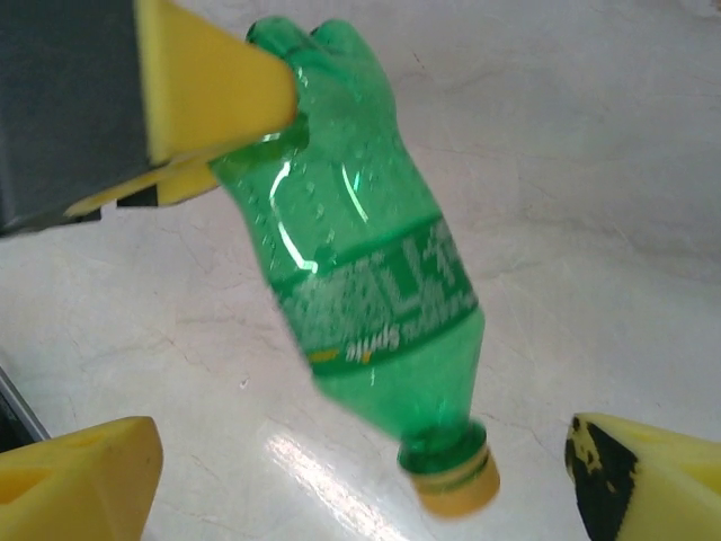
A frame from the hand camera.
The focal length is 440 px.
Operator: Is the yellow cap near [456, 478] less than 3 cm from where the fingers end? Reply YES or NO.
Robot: NO.
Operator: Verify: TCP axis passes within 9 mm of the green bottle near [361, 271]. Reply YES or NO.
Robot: NO.
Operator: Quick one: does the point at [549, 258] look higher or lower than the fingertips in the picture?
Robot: Higher.
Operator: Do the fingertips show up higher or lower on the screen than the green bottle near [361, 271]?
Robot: Lower.
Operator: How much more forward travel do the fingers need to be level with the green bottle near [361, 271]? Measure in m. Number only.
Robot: 0.040
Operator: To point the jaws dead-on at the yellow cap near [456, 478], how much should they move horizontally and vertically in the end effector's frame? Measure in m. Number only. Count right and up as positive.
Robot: (0.030, -0.046)
